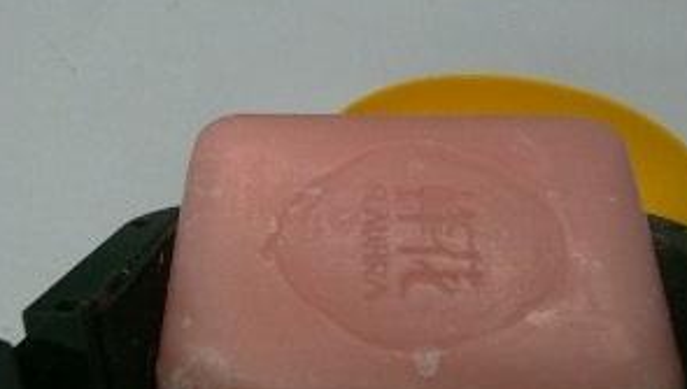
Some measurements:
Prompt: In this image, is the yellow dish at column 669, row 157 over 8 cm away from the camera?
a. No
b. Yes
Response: b

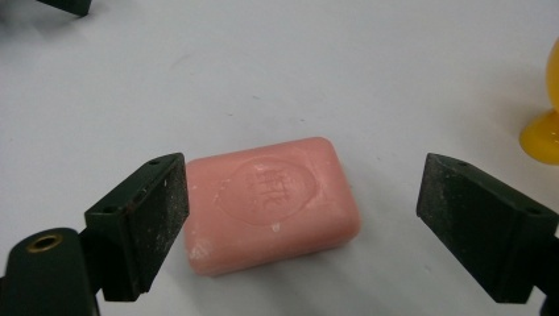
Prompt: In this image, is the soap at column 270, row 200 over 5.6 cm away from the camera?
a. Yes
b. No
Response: a

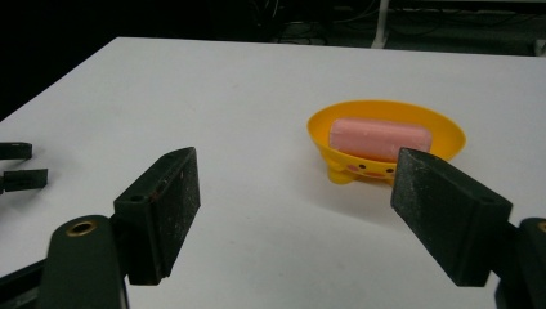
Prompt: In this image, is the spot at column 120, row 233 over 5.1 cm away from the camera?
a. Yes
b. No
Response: a

